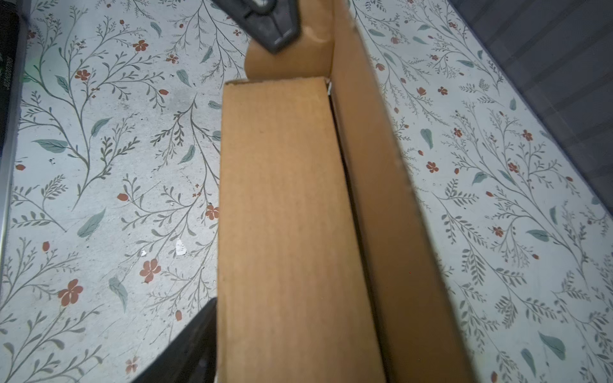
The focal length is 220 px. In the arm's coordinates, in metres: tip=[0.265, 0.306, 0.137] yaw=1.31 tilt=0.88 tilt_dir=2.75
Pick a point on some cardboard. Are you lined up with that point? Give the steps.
Cardboard: pixel (271, 220)
Where the gripper would land, going straight down: (271, 295)
Offset right in the image ≈ -0.013 m
Offset up in the image ≈ 0.029 m
Image right, in the arm's axes = (cos(yaw), sin(yaw)) = (cos(1.31), sin(1.31)) = (0.258, 0.966)
Image up, in the arm's axes = (-sin(yaw), cos(yaw)) = (-0.966, 0.258)
Move = offset right × image right + offset up × image up = -0.013 × (0.258, 0.966) + 0.029 × (-0.966, 0.258) = (-0.031, -0.005) m
Target = tip + move = (0.265, 0.306) + (-0.031, -0.005) = (0.234, 0.301) m
Length of the move = √((-0.031)² + (-0.005)²) = 0.031 m
Lined up (within 0.02 m)? 0.031 ≥ 0.02, so no
